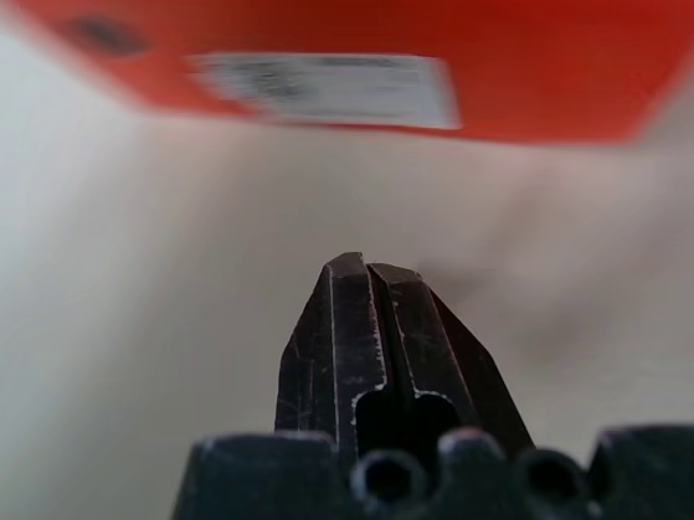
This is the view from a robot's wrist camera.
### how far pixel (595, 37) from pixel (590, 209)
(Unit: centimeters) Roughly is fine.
About 4 centimeters.

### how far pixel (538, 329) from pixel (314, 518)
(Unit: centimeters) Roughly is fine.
About 7 centimeters.

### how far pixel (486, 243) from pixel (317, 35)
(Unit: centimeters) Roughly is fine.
About 6 centimeters.

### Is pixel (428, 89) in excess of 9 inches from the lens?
No.

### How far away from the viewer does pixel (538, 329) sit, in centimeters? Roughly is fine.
About 10 centimeters.

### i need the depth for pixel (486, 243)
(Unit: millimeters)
About 110 millimeters.

